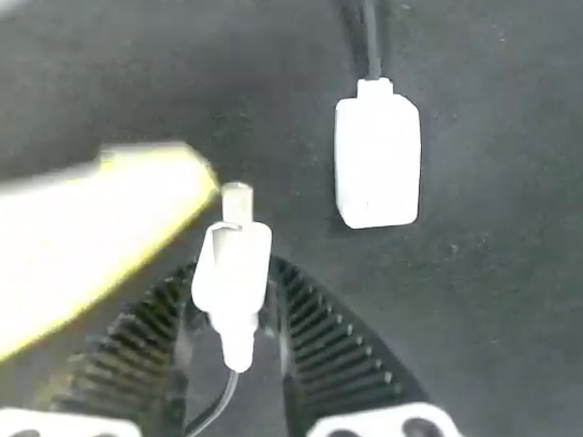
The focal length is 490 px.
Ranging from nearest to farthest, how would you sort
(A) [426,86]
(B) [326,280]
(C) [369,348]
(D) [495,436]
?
(C) [369,348] → (A) [426,86] → (B) [326,280] → (D) [495,436]

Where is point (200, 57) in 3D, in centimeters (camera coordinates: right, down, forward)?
(-3.6, -6.4, 19.1)

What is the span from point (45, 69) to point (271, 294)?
0.460 feet

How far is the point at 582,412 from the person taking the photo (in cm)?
28.0

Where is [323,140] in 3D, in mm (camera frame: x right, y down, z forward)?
(14, -34, 208)

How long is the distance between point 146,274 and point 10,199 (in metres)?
0.153

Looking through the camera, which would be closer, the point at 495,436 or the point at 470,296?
the point at 470,296

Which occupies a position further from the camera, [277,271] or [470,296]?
[470,296]

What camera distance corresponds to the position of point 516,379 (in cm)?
26.8

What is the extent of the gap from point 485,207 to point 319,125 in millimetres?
86

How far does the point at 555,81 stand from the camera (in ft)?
0.674

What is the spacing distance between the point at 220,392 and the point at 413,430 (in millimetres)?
199

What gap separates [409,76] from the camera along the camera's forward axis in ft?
0.658

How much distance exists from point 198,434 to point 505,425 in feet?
0.556

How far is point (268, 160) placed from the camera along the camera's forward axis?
21.0cm

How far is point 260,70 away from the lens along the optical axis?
0.195 meters

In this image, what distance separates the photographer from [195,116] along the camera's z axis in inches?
7.89

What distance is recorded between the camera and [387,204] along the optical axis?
0.201 meters

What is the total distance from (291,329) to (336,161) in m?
0.115

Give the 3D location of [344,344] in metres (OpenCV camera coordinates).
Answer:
(0.010, 0.025, 0.098)

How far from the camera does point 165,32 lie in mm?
187

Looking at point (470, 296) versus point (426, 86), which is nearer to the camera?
point (426, 86)

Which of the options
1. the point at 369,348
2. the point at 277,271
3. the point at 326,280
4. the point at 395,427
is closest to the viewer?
the point at 395,427
